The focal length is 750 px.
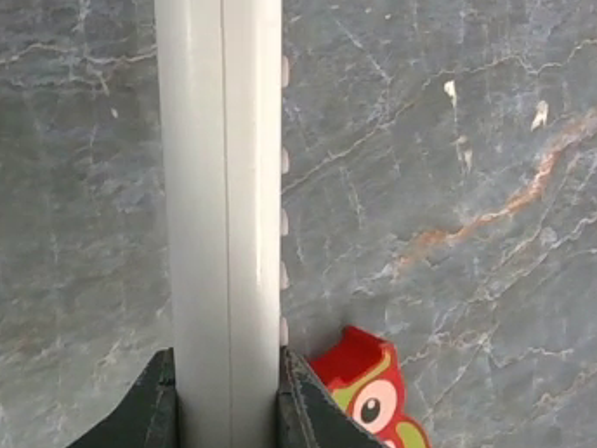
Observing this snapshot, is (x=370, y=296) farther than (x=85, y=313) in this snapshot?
Yes

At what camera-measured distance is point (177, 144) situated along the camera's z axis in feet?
0.335

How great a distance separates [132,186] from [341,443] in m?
0.111

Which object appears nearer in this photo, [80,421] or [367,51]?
[80,421]

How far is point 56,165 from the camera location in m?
0.175

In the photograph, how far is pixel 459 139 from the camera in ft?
0.839

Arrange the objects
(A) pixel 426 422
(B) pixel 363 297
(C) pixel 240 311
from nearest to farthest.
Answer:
(C) pixel 240 311
(B) pixel 363 297
(A) pixel 426 422

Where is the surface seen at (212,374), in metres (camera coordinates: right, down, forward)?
(-0.013, 0.023, 0.113)

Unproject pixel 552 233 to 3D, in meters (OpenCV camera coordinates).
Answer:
(0.097, 0.004, 0.296)

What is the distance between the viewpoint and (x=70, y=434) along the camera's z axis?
0.619 ft

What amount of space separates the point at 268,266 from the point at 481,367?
196 mm

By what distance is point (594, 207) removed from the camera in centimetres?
31.0

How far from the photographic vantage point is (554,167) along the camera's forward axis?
0.948 feet

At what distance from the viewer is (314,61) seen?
0.215 metres

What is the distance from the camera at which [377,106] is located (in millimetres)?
232

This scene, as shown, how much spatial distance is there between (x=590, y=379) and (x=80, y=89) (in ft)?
0.846

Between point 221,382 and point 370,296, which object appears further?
point 370,296

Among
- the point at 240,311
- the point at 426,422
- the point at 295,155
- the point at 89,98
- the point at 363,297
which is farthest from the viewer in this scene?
the point at 426,422

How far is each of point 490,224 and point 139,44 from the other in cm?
14.6

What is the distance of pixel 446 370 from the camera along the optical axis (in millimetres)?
274

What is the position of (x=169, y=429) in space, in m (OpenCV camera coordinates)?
(-0.018, 0.029, 0.102)

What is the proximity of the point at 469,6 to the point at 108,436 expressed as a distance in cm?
19.7

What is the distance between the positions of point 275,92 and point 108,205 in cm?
9.3
